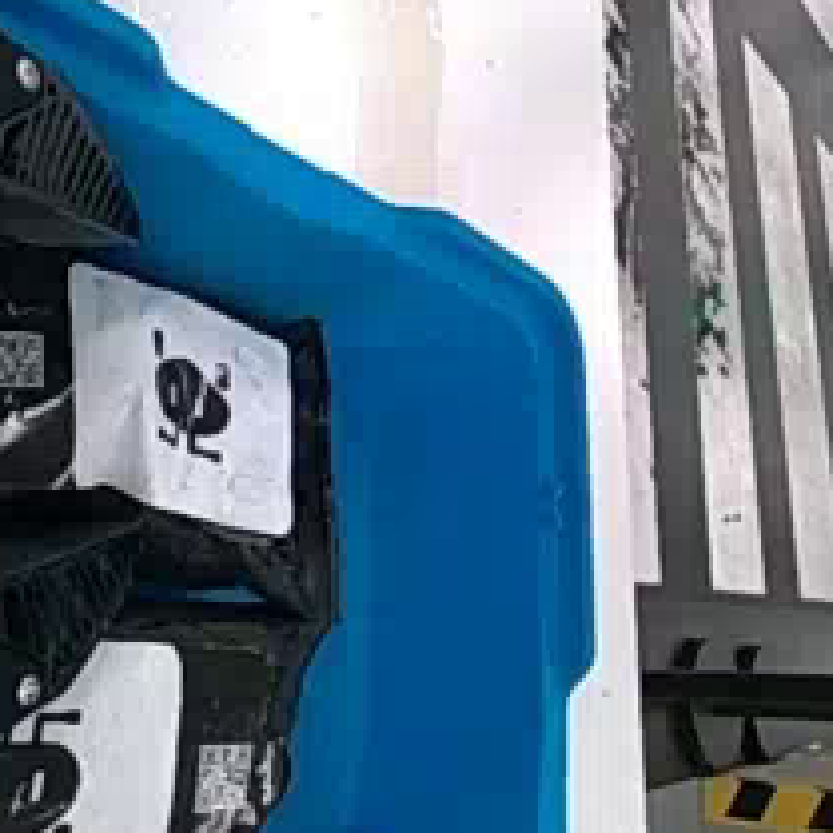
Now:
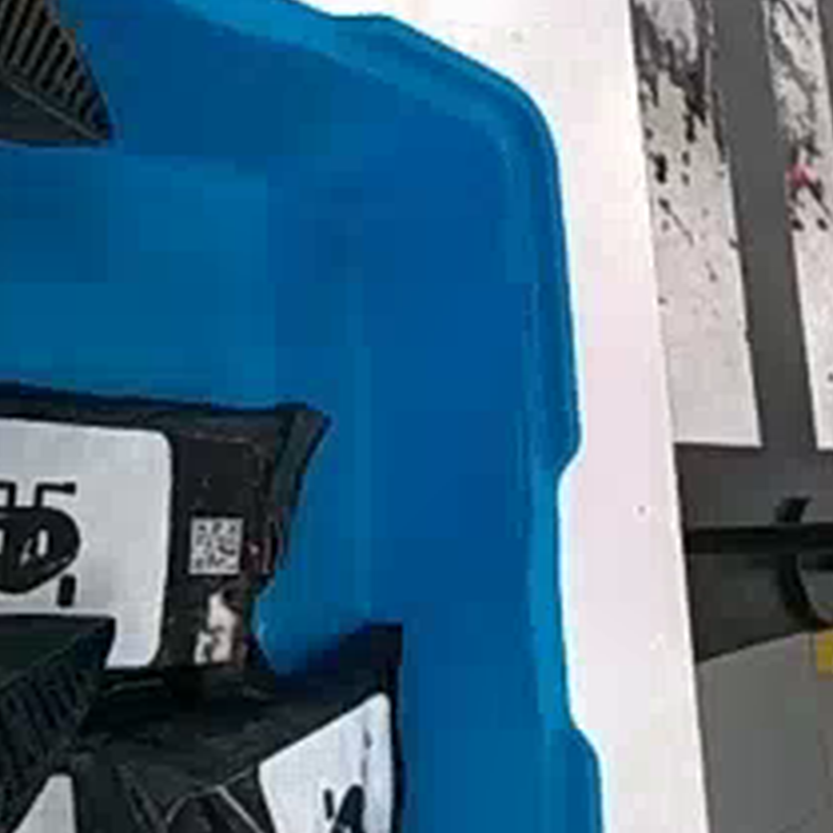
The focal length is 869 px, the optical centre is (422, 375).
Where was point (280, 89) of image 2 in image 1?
[329, 270]
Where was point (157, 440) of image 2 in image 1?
[167, 653]
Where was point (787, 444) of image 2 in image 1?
[684, 583]
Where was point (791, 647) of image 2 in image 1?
[682, 793]
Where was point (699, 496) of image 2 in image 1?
hidden
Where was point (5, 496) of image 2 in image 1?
[1, 732]
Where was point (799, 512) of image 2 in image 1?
[693, 653]
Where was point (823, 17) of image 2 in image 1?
[732, 181]
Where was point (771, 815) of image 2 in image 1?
out of view
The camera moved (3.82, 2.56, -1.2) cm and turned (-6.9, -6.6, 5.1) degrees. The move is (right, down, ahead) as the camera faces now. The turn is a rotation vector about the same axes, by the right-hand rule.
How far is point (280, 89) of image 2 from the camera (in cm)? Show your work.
Match in image 1: (329, 270)
Lens distortion: small
Without the rotation = (329, 270) rotated by (6.9, 6.6, -5.1) degrees = (415, 167)
Parallax in x = 415 - 280 = 135 px
Pixels from centre = 415 - 422 = -7 px
Depth = (focal length * move right - pixels from centre * move ahead) / parallax = (869 * 3.82 - (-7) * (-1.2)) / 135 = (3319.58 - 8.4) / 135 = 3311.18 / 135 = 24.5 cm
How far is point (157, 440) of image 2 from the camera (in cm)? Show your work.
Match in image 1: (167, 653)
Lens distortion: small
Without the rotation = (167, 653) rotated by (6.9, 6.6, -5.1) degrees = (298, 552)
Parallax in x = 298 - 157 = 141 px
Pixels from centre = 298 - 422 = -124 px
Depth = (focal length * move right - pixels from centre * move ahead) / parallax = (869 * 3.82 - (-124) * (-1.2)) / 141 = (3319.58 - 148.8) / 141 = 3170.78 / 141 = 22.5 cm
